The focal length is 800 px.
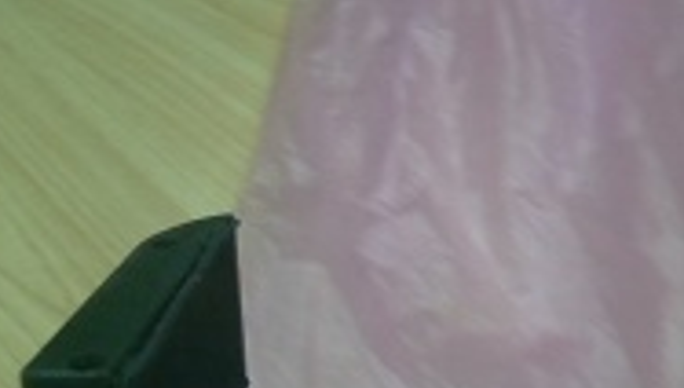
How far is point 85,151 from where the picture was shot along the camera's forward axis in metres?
0.229

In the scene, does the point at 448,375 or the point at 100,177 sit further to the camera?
the point at 100,177

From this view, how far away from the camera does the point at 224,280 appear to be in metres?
0.095

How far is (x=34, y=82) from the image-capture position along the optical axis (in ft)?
0.805

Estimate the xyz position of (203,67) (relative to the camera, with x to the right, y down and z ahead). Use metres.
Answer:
(-0.042, -0.039, 0.251)

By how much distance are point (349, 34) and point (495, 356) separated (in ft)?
0.395

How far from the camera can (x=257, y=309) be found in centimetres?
20.0

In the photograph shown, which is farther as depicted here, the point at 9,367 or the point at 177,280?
the point at 9,367

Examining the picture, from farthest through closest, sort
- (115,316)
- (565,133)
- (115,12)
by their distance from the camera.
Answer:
1. (115,12)
2. (565,133)
3. (115,316)

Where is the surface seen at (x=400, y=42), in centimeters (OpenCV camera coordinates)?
(2.0, -5.0, 26.0)

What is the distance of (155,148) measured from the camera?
0.231 m

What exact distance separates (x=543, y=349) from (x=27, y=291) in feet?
0.417

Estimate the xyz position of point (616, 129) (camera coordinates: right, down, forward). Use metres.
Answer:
(0.085, -0.020, 0.238)

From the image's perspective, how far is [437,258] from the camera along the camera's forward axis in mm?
209

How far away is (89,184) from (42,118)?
0.029 meters

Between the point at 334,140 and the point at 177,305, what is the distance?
0.156m

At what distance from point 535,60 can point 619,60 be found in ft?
0.095

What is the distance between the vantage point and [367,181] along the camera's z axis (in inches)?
8.85

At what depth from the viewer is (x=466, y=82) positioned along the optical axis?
249 millimetres

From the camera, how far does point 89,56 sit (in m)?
0.253

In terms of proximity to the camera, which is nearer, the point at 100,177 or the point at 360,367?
the point at 360,367

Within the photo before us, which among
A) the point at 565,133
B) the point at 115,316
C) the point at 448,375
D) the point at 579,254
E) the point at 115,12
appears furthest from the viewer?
the point at 115,12
